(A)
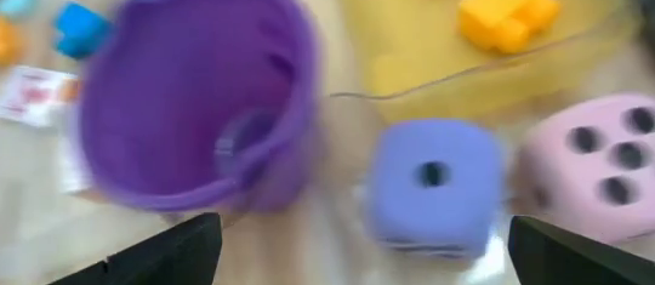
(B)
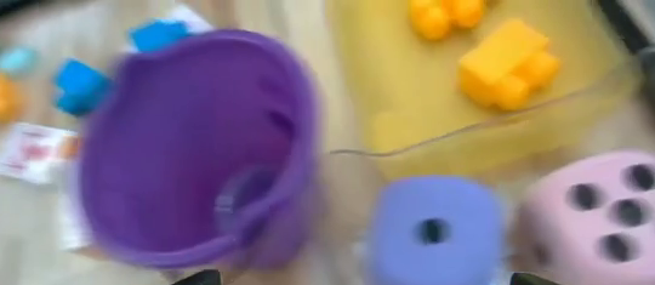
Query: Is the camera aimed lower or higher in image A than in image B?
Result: lower
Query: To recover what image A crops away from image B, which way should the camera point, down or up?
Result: up
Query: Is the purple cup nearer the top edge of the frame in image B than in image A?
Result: no
